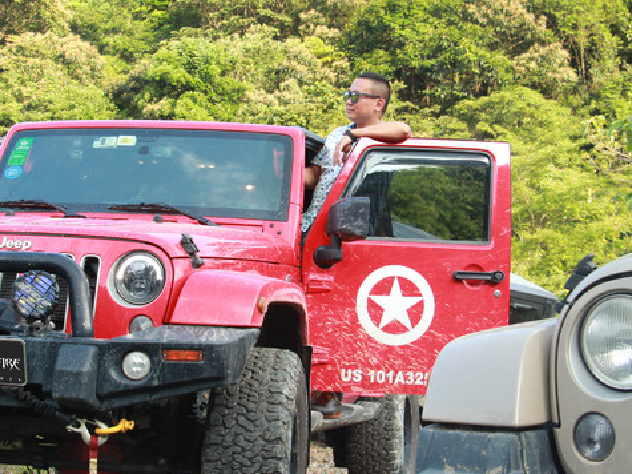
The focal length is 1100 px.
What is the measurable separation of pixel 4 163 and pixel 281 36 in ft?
119

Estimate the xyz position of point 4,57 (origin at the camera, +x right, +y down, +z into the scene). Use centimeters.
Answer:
(-1123, -645, 3923)

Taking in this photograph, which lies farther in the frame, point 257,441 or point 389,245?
point 389,245

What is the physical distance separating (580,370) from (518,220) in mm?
17741

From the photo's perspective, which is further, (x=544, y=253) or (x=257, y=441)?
(x=544, y=253)

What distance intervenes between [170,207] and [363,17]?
107 ft

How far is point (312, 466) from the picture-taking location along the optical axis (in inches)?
299

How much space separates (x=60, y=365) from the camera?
3.58 metres

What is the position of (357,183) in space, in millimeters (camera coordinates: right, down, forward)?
(196, -256, 5226)

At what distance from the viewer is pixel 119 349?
365cm

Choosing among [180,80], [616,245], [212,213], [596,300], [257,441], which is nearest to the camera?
[596,300]

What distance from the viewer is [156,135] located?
5.27 metres

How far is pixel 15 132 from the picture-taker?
542 centimetres

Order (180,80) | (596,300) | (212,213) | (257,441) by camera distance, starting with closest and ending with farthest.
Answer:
(596,300) < (257,441) < (212,213) < (180,80)

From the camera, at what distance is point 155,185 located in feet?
16.7

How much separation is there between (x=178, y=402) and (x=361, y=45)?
33290mm

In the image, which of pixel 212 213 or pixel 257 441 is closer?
pixel 257 441

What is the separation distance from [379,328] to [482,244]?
2.02ft

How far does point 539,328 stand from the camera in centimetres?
255

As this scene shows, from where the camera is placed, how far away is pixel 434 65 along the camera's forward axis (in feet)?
112

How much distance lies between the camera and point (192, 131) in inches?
207

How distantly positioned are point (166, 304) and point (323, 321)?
125 cm

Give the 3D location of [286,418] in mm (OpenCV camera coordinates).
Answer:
(-106, 655, 3976)
